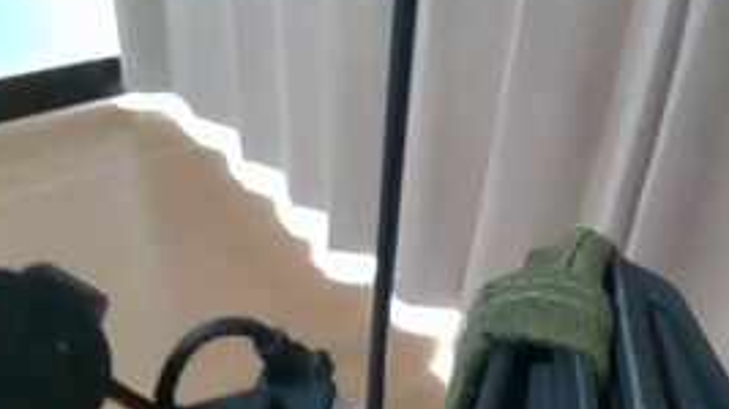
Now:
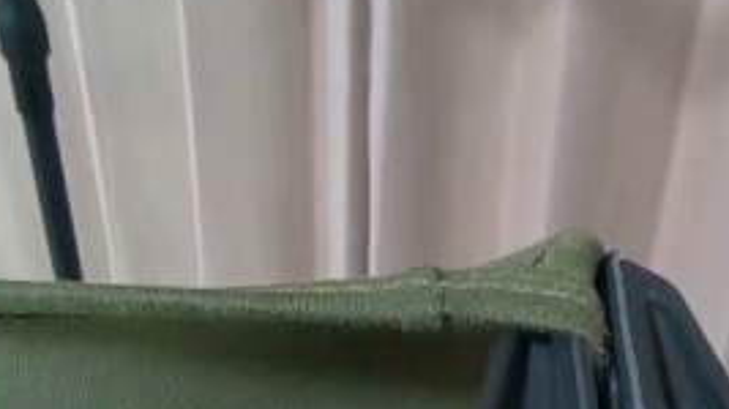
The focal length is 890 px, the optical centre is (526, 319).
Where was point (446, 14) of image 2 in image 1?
out of view
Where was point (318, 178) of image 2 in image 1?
[623, 58]
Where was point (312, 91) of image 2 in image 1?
out of view
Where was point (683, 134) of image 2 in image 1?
out of view
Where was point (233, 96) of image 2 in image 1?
out of view
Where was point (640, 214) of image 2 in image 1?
out of view
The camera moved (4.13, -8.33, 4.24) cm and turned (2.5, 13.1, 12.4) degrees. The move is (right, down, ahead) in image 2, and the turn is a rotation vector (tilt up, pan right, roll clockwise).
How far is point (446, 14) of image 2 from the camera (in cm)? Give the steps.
Match in image 1: out of view, so can't triangulate
Estimated depth ≈ 72.1 cm
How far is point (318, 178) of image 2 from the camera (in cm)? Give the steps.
Match in image 1: (623, 58)
Lens distortion: small
Corrected for the turn = (623, 58) rotated by (-2.5, -13.1, -12.4) degrees = (366, 105)
Disparity in y = 105 - 178 = -73 px
Pixels from centre = 105 - 319 = -214 px
Depth = (focal length · move down - pixels from centre · move ahead) / disparity = (890 · (-8.33) - (-214) · 4.24) / (-73) = (-7413.7 - (-907.36)) / (-73) = -6506.34 / (-73) = 89.1 cm
